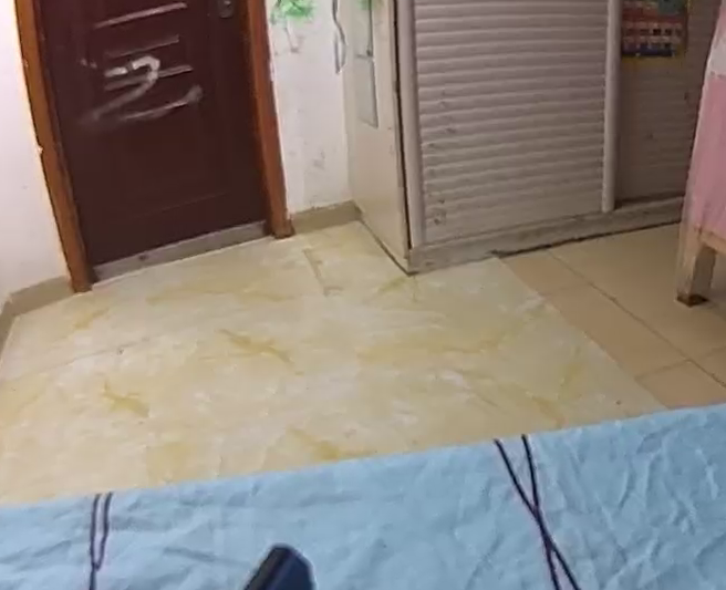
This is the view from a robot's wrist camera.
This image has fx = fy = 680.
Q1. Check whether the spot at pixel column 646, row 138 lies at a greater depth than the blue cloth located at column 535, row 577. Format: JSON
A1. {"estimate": true}

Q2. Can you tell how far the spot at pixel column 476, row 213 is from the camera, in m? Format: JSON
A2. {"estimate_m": 2.21}

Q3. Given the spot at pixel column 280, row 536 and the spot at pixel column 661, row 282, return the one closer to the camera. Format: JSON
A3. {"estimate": "spot at pixel column 280, row 536"}

